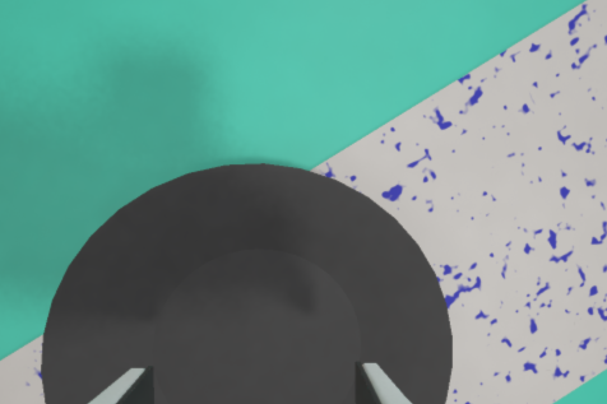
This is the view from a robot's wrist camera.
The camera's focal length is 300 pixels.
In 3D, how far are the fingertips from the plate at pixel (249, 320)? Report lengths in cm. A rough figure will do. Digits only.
6

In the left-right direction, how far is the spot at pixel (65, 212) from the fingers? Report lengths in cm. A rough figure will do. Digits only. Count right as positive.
-10

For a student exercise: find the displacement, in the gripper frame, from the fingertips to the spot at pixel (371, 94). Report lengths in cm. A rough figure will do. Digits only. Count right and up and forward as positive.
[6, 12, 6]

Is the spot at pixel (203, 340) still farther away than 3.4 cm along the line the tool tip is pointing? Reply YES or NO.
YES

